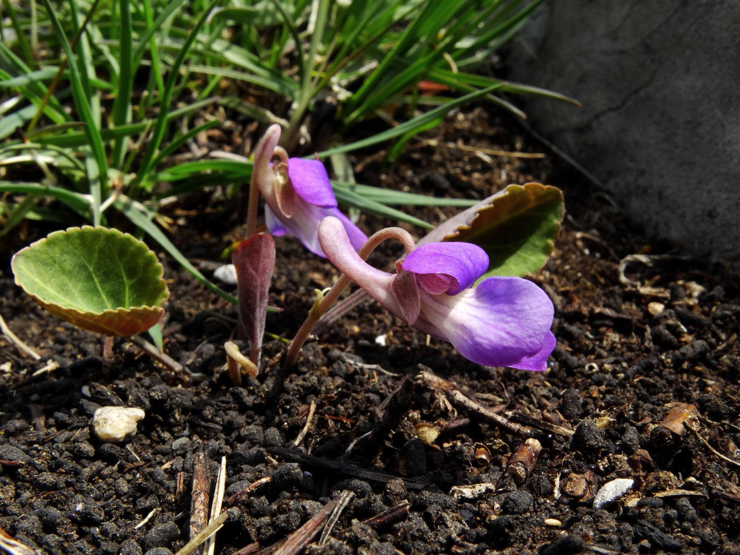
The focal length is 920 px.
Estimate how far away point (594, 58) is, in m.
0.117
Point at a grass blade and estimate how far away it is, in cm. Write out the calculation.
Position in the image: (410, 122)
Edges: (320, 157), (500, 86)
Size in pixels = sqrt((500 - 320)^2 + (157 - 86)^2) = 193 px
Actual size ≈ 2.2 cm
Depth = focal length * actual size / size in pixels = 920 * 2.2 / 193 = 10.5 cm
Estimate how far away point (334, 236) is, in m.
0.076
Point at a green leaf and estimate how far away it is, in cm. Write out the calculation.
Position in the image: (95, 279)
Edges: (13, 257), (164, 298)
Size in pixels = sqrt((164 - 13)^2 + (298 - 257)^2) = 156 px
Actual size ≈ 1.5 cm
Depth = focal length * actual size / size in pixels = 920 * 1.5 / 156 = 8.8 cm
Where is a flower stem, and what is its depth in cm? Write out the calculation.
Position in the image: (340, 288)
Edges: (282, 366), (398, 227)
Size in pixels = sqrt((398 - 282)^2 + (366 - 227)^2) = 181 px
Actual size ≈ 1.5 cm
Depth = focal length * actual size / size in pixels = 920 * 1.5 / 181 = 7.6 cm
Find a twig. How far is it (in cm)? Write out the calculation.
Position in the image: (343, 468)
Edges: (267, 450), (424, 487)
Size in pixels = sqrt((424 - 267)^2 + (487 - 450)^2) = 161 px
Actual size ≈ 1.4 cm
Depth = focal length * actual size / size in pixels = 920 * 1.4 / 161 = 8.0 cm
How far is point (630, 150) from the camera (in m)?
0.111
